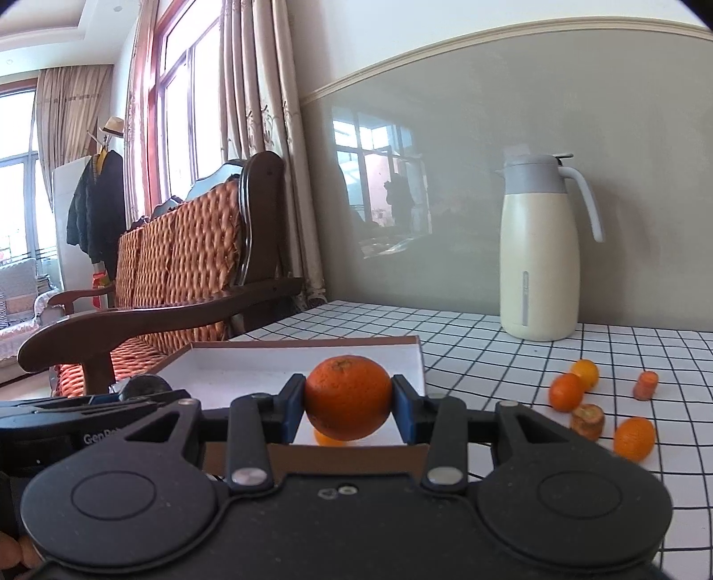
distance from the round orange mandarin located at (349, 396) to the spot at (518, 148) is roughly 585 millimetres
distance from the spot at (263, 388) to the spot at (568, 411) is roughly 350 millimetres
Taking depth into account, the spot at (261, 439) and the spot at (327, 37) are 1002 millimetres apart.
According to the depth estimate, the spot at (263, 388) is 398 millimetres from the camera.
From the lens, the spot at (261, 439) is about 71 millimetres away.
